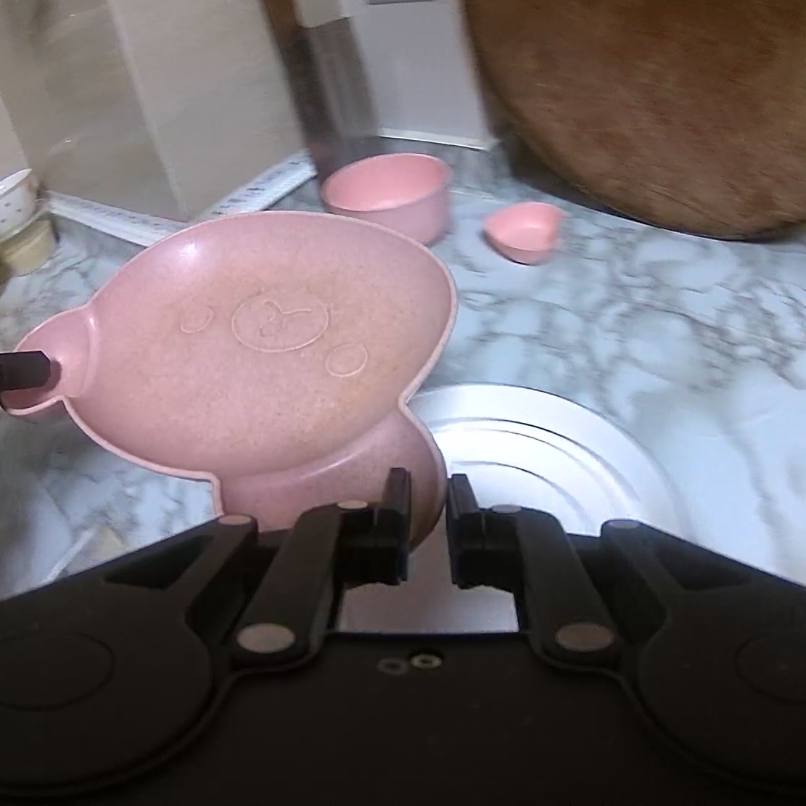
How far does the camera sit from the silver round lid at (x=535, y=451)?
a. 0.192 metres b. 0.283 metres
b
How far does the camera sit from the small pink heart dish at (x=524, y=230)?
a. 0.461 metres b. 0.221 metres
a
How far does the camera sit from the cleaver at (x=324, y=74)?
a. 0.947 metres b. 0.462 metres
b
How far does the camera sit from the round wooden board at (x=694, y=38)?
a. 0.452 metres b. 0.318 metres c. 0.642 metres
b
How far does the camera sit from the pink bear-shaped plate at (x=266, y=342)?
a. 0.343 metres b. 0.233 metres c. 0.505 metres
b
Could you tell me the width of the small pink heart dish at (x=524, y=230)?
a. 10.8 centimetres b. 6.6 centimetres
b
